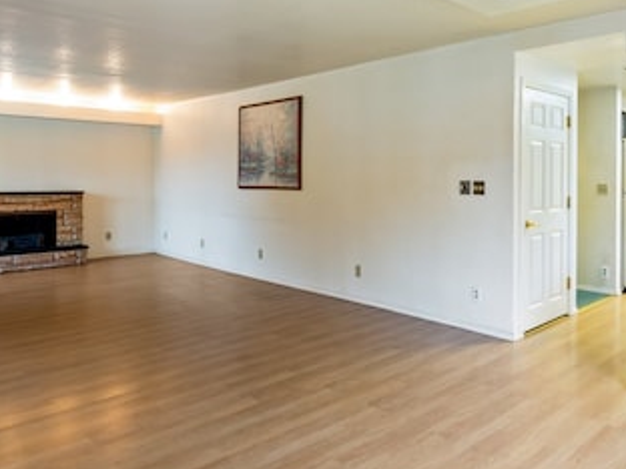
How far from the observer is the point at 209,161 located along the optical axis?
26.2 ft

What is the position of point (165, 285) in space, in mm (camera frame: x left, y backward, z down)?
(1643, -6915, 553)

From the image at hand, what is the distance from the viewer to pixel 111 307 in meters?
5.86

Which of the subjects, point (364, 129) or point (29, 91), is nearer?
point (364, 129)

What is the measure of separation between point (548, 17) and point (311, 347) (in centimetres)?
289

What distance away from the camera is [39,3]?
3.69m

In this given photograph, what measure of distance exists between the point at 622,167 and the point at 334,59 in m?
3.25

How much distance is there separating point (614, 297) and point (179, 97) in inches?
240

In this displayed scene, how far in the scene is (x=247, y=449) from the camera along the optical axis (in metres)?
2.81

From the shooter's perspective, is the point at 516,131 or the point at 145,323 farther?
the point at 145,323

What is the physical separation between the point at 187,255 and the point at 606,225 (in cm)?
586

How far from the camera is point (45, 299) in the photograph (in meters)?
6.32

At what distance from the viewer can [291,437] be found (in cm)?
289

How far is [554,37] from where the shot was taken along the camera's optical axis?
3634 millimetres

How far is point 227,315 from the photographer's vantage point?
5356 mm

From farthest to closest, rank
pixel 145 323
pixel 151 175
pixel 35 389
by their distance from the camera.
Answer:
pixel 151 175 → pixel 145 323 → pixel 35 389

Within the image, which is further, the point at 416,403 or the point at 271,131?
the point at 271,131

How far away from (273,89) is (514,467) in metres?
5.12

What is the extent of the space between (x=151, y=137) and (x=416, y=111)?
19.2 feet

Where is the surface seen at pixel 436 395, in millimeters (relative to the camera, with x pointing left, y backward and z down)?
(-735, -3269, 924)

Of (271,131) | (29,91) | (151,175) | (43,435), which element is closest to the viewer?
(43,435)

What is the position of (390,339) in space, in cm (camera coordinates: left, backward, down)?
(-62, -436, 80)

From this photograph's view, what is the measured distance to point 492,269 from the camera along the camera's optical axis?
4282 millimetres
